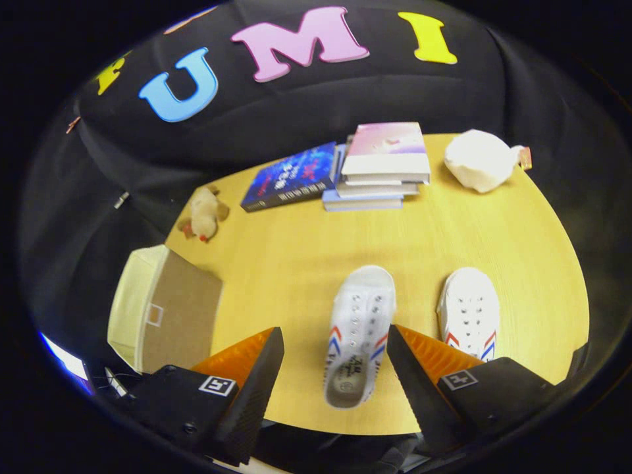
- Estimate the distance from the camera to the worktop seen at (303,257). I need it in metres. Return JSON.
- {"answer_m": 0.409}
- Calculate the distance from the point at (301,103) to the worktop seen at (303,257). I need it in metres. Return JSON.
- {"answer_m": 0.563}
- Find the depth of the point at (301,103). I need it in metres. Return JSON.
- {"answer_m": 0.572}
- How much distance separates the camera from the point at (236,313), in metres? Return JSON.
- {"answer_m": 0.381}
